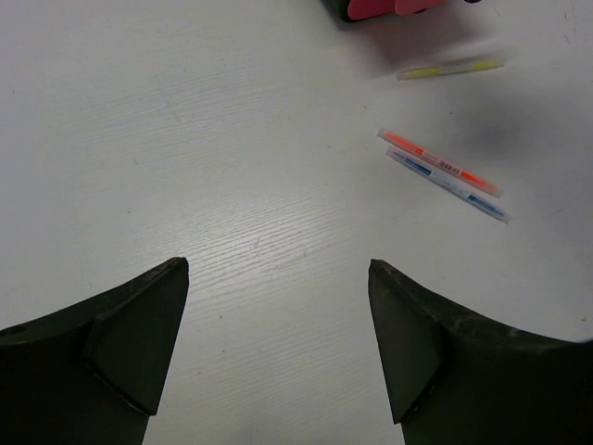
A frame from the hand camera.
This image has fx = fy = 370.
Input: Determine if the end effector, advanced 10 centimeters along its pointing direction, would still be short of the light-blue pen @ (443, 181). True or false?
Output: True
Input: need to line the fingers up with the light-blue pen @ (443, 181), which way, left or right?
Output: Right, as far as I can tell.
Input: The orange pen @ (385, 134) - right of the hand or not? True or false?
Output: True
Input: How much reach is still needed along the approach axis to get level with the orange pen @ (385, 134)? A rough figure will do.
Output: 0.26 meters.
